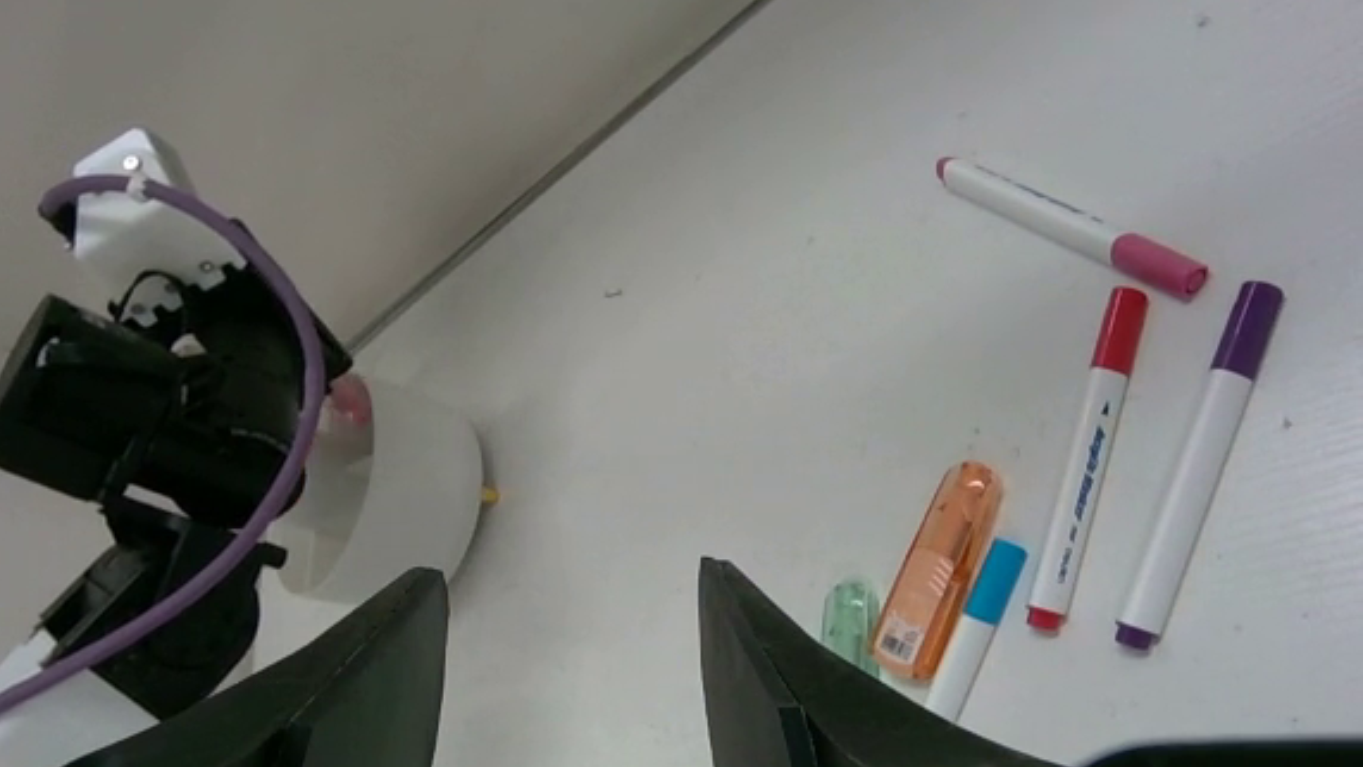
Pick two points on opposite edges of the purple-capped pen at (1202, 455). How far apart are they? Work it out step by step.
True size ≈ 12.2 cm
Opposite edges: (1133, 646), (1266, 283)
Size in pixels = √((1266 − 1133)² + (646 − 283)²) = 387 px
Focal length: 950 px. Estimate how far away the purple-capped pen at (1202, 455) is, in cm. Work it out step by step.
Distance = focal length × true size / size in pixels = 950 × 12.2 / 387 = 29.9 cm
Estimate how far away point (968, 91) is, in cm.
40.4
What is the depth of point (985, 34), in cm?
40.5
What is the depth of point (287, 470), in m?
0.392
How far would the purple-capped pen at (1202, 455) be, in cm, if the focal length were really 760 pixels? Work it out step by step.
Distance = focal length × true size / size in pixels = 760 × 12.2 / 387 = 24.0 cm
